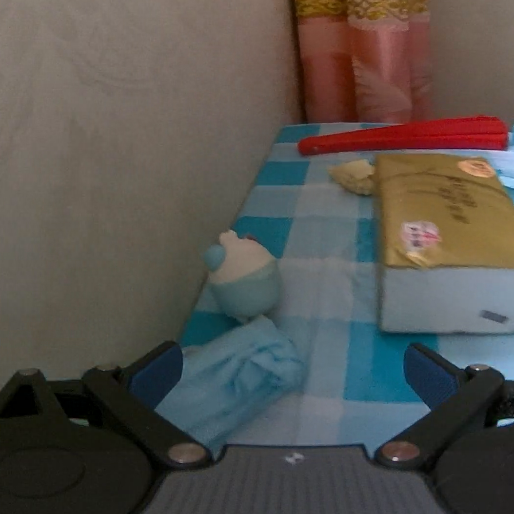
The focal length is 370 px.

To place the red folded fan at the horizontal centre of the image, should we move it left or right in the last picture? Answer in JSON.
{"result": "left"}

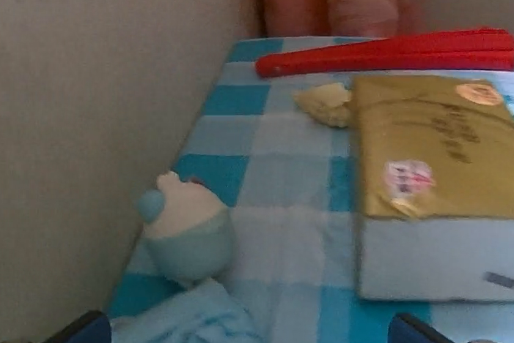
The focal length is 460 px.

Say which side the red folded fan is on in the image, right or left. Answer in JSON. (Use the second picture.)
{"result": "right"}

